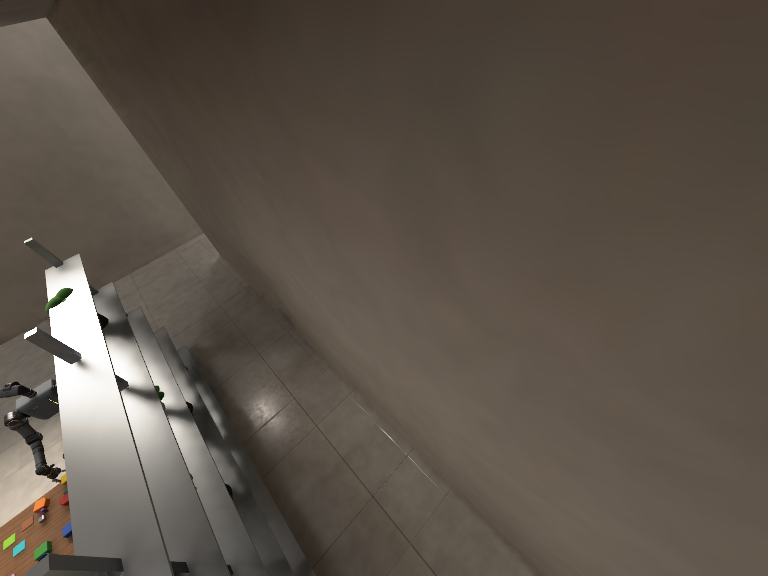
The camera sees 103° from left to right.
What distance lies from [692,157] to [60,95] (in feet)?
25.136

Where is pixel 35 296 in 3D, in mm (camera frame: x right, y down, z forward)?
(-6478, 158, 5668)

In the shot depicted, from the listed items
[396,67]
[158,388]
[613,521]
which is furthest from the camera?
[158,388]

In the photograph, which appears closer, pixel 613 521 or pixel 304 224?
pixel 613 521

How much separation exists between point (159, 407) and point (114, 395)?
47.2cm

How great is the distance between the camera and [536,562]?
7.495ft

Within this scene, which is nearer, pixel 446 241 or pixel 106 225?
pixel 446 241

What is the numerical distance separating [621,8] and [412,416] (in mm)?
2386

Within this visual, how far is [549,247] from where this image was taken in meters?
0.575

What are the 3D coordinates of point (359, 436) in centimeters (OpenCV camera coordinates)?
(-27.5, 166.8, 342.5)

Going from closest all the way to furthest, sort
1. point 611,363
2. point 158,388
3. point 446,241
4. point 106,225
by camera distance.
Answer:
point 611,363 < point 446,241 < point 158,388 < point 106,225

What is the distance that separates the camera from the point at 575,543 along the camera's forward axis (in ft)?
4.708

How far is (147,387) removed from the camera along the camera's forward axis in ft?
8.236

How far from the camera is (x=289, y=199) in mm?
1425

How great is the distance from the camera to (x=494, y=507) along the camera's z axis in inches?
86.31

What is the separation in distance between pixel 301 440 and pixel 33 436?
2368mm

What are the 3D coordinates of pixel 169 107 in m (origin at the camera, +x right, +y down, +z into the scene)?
(-1.413, -1.189, 2.009)

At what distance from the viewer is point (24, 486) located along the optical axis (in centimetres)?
369.8

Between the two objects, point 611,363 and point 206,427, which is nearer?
point 611,363

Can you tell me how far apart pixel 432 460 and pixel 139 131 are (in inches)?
201.42

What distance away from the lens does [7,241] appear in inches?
201.98

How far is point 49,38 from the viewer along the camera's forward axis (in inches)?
178.53

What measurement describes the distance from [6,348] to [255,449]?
578.9 cm
